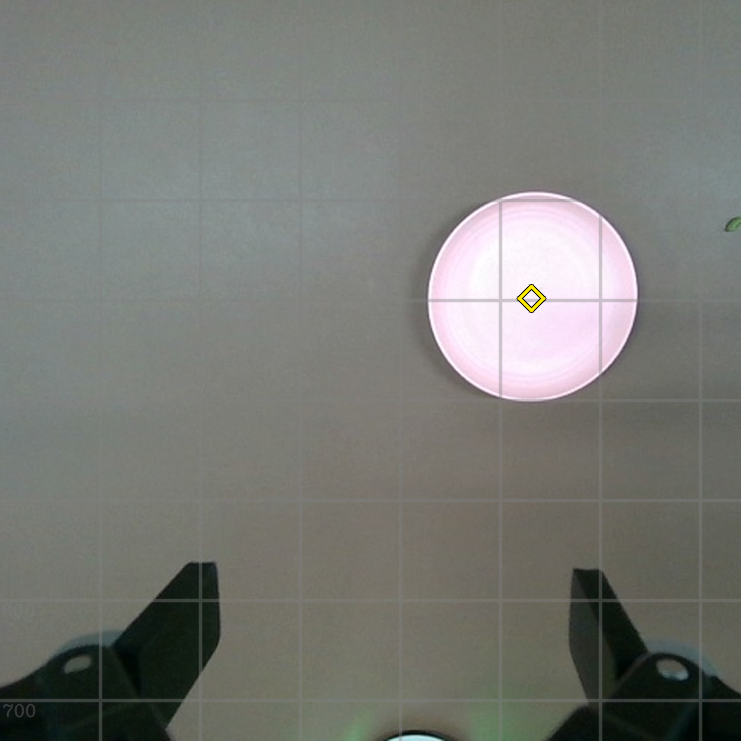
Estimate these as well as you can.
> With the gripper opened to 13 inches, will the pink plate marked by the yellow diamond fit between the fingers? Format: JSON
{"value": true}
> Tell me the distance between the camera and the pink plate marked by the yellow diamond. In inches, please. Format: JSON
{"value_in": 23.2}
